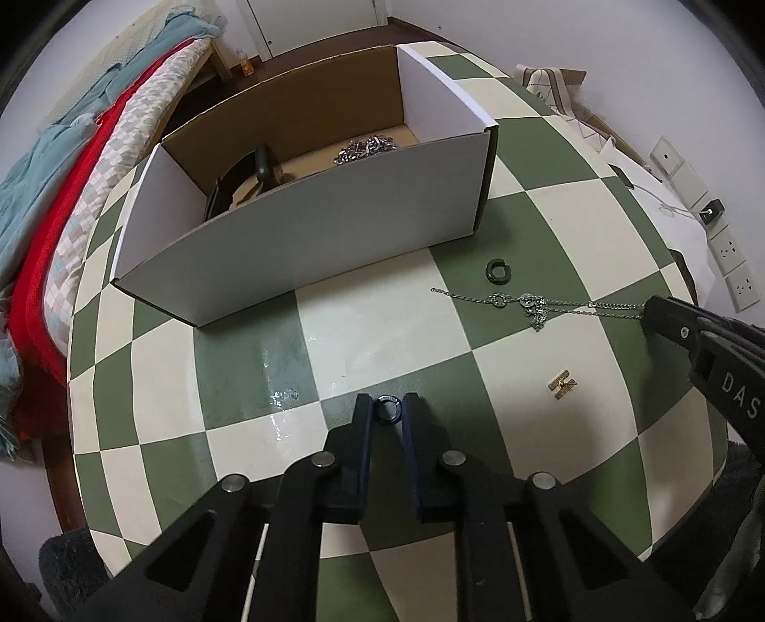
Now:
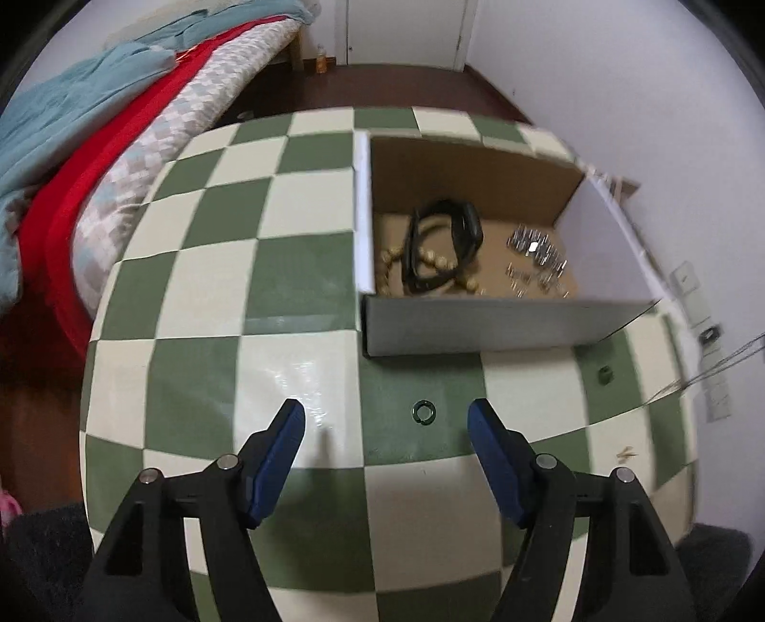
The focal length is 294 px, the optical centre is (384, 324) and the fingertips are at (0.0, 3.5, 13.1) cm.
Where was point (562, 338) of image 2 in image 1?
[398, 234]
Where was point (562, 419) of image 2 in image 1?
[426, 345]
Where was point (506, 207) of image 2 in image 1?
[335, 128]
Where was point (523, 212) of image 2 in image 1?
[359, 124]
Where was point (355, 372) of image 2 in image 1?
[192, 344]
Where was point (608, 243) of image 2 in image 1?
[432, 100]
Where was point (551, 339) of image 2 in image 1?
[381, 241]
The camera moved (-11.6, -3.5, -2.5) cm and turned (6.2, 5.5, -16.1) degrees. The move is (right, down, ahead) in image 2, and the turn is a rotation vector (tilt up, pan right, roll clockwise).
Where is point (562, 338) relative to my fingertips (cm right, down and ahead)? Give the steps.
In image 1: (398, 234)
Lens distortion: too large to triangulate
Estimated depth ≈ 16.4 cm
Right of the camera ≈ 11.4 cm
Down from the camera ≈ 0.9 cm
Offset = (right, down, depth) - fingertips = (11.4, 0.9, 16.4) - (0.0, 3.5, 13.1) = (11.4, -2.6, 3.3) cm
Between the fingers? no
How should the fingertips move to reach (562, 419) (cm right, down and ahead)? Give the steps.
In image 1: (426, 345)
Lens distortion: too large to triangulate
Estimated depth ≈ 16.0 cm
Right of the camera ≈ 11.7 cm
Down from the camera ≈ 6.2 cm
Offset = (right, down, depth) - fingertips = (11.7, 6.2, 16.0) - (0.0, 3.5, 13.1) = (11.7, 2.7, 2.9) cm
Between the fingers? no
